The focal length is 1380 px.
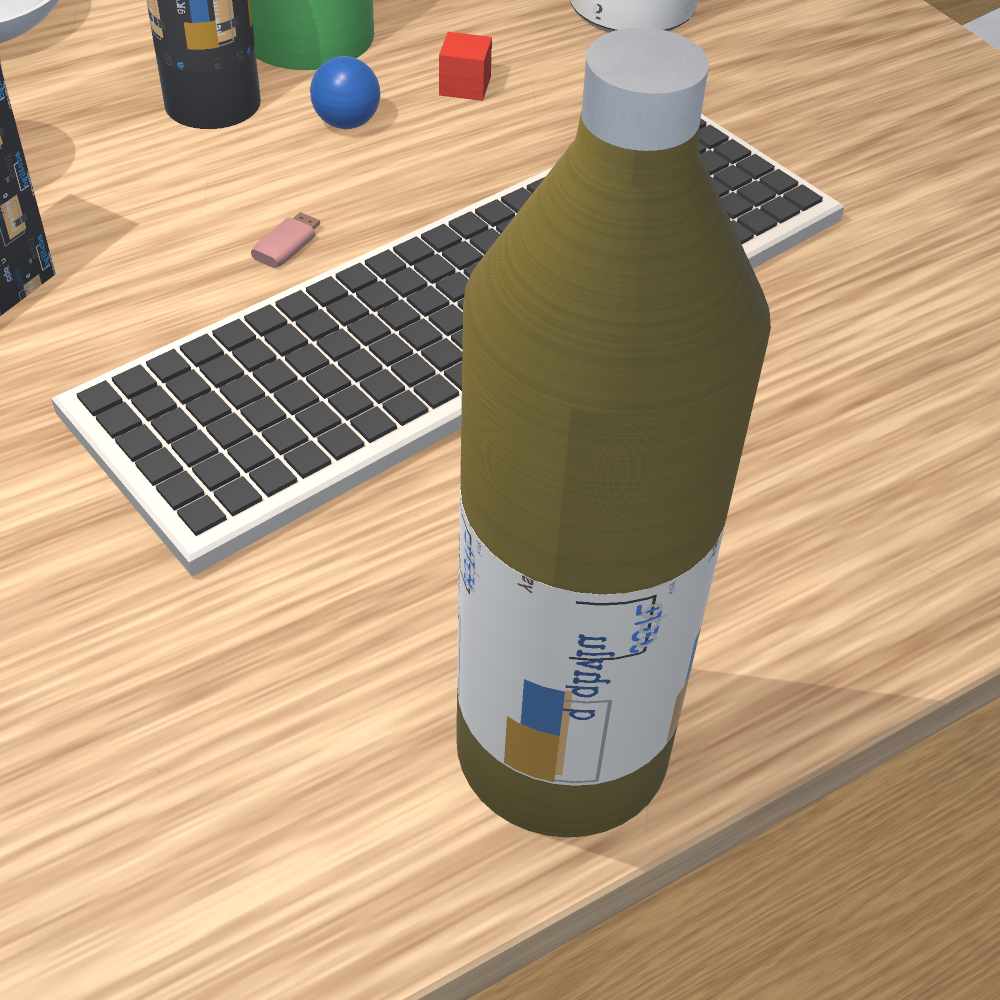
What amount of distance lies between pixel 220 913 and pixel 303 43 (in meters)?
0.581

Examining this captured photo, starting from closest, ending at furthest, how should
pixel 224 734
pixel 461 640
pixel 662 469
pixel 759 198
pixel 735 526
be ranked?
1. pixel 662 469
2. pixel 461 640
3. pixel 224 734
4. pixel 735 526
5. pixel 759 198

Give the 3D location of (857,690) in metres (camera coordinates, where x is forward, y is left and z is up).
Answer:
(0.591, -0.153, -0.081)

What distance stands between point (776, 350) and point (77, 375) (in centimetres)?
36.3

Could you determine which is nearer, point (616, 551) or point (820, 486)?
point (616, 551)

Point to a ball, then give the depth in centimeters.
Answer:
(345, 92), 82.4 centimeters

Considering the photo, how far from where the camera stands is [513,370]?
373 millimetres

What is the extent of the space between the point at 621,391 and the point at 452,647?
0.845 ft

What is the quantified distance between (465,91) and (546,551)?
0.541m

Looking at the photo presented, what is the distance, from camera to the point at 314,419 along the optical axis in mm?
664

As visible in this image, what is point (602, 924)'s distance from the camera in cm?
135.6

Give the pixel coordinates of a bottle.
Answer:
(600,449)

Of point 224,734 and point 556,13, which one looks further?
point 556,13

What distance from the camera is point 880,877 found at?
4.588 ft

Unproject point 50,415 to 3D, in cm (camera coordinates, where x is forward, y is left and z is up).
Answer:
(68.4, 22.2, 4.2)

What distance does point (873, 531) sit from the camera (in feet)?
2.136

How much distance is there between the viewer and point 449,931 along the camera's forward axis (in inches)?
20.21

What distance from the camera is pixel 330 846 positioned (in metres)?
0.535

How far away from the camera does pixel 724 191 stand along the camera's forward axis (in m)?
0.798
